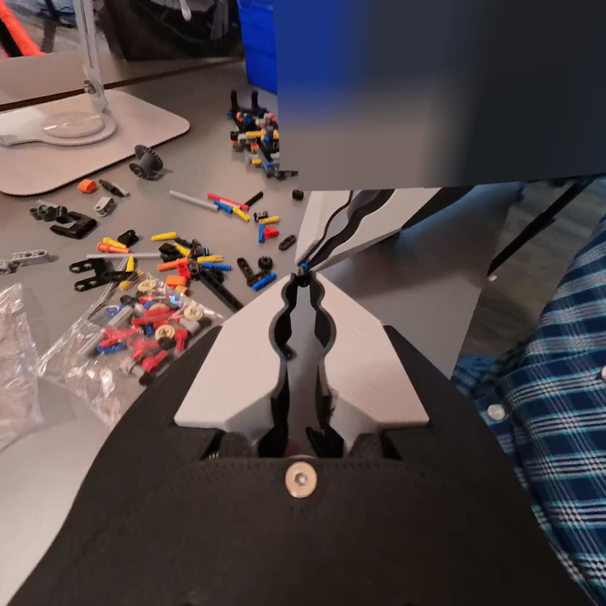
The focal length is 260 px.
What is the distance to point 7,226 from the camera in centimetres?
21.8

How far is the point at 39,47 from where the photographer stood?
2.355 metres

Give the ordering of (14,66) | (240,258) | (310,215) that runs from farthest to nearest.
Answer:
(14,66)
(240,258)
(310,215)

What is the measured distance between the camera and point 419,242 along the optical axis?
276mm

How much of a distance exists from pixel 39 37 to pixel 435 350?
4394mm

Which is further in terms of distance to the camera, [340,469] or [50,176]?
[50,176]

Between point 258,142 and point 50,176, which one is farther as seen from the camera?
point 258,142

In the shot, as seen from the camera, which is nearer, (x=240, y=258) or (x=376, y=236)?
(x=376, y=236)

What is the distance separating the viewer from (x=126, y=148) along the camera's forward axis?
0.981 ft

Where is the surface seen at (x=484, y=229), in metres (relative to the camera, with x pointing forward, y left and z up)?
(0.304, -0.216, 0.088)

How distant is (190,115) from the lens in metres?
0.373

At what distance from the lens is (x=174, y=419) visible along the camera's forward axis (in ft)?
0.209

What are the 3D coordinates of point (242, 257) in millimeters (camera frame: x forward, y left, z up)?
(233, 55, 42)

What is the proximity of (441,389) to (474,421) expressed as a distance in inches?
0.40

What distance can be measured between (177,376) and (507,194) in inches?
18.31

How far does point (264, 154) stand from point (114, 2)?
0.389 meters

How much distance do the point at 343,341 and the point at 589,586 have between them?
175 millimetres

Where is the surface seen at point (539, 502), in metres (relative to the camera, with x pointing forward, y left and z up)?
(0.149, -0.137, -0.115)

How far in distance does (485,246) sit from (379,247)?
128 mm

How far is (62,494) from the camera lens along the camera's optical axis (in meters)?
0.129

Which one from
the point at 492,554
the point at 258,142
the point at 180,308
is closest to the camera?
the point at 492,554

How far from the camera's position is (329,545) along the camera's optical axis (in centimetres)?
4.1

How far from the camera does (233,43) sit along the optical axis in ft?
1.731
